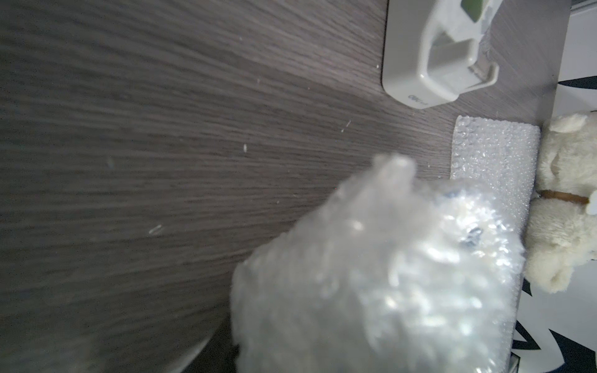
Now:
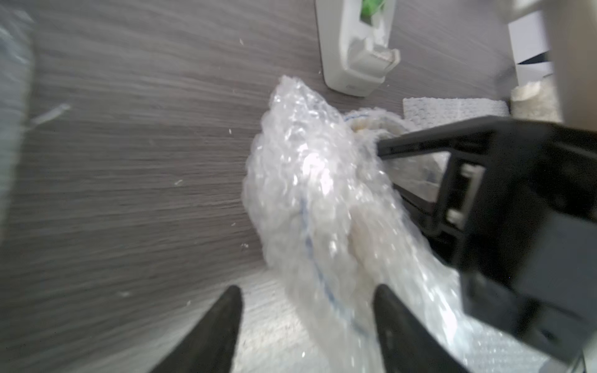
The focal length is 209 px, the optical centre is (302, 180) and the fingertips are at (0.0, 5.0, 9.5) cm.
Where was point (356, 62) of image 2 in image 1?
[441, 72]
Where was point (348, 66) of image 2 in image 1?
[425, 73]
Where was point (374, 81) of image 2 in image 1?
[447, 97]
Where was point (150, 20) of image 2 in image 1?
out of view
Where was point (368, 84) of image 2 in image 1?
[437, 99]
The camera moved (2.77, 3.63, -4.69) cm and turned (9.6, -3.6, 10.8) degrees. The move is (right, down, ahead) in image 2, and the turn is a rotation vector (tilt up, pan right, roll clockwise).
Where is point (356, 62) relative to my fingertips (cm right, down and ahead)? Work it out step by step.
In image 1: (441, 72)
Lens distortion: small
Without the rotation = (441, 72) rotated by (-9.6, 3.6, -10.8) degrees = (430, 86)
Shift in x = 430 - 356 = 74 px
Pixels from centre = 430 - 302 = 128 px
Depth = (focal length * move right - pixels from centre * move ahead) / shift = (209 * 2.77 - 128 * (-4.69)) / 74 = (578.93 - (-600.32)) / 74 = 1179.25 / 74 = 15.9 cm
Right of the camera ≈ 4.1 cm
Down from the camera ≈ -8.4 cm
From the fingertips = (right, down, depth) - fingertips = (4.1, -8.4, 15.9) - (0.0, 5.0, 9.5) = (4.1, -13.4, 6.4) cm
If I closed now, would that point be between the fingertips? no
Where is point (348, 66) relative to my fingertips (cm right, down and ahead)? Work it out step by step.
In image 1: (425, 73)
Lens distortion: small
Without the rotation = (425, 73) rotated by (-9.6, 3.6, -10.8) degrees = (414, 90)
Shift in x = 414 - 348 = 66 px
Pixels from centre = 414 - 302 = 112 px
Depth = (focal length * move right - pixels from centre * move ahead) / shift = (209 * 2.77 - 112 * (-4.69)) / 66 = (578.93 - (-525.28)) / 66 = 1104.21 / 66 = 16.7 cm
Right of the camera ≈ 3.6 cm
Down from the camera ≈ -8.6 cm
From the fingertips = (right, down, depth) - fingertips = (3.6, -8.6, 16.7) - (0.0, 5.0, 9.5) = (3.6, -13.6, 7.2) cm
If I closed now, would that point be between the fingertips? no
